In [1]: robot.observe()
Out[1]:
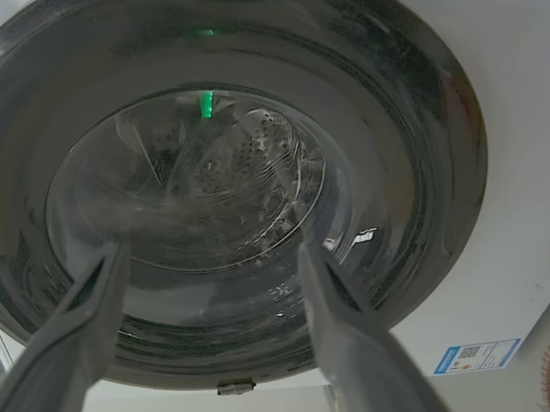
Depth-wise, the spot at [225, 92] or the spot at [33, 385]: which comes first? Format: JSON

{"answer": "spot at [33, 385]"}

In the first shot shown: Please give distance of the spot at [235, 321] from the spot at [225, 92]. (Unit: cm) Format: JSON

{"answer_cm": 30.5}

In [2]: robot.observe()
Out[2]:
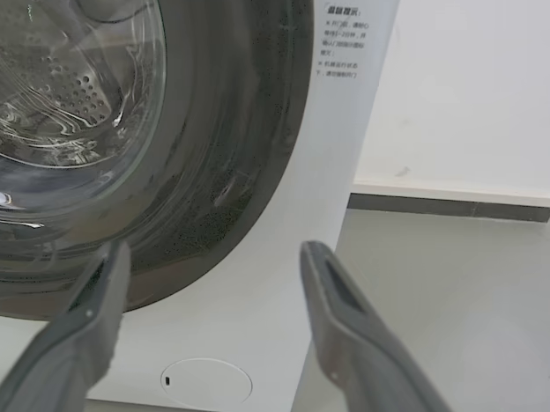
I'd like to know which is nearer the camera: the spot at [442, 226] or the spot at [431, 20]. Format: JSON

{"answer": "spot at [431, 20]"}

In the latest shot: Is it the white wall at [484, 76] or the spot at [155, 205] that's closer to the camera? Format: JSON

{"answer": "spot at [155, 205]"}

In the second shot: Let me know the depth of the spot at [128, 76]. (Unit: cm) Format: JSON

{"answer_cm": 36.2}

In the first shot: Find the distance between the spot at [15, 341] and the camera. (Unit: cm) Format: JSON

{"answer_cm": 45.9}

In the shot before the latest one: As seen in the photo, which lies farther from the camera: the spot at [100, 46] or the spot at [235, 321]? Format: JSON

{"answer": "spot at [235, 321]"}

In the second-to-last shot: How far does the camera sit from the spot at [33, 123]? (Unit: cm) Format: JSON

{"answer_cm": 29.9}

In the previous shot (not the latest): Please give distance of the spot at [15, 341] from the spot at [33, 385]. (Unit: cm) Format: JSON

{"answer_cm": 48.4}

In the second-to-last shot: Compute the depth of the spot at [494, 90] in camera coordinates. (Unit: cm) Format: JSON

{"answer_cm": 41.9}

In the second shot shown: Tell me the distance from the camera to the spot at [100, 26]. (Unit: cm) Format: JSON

{"answer_cm": 34.2}

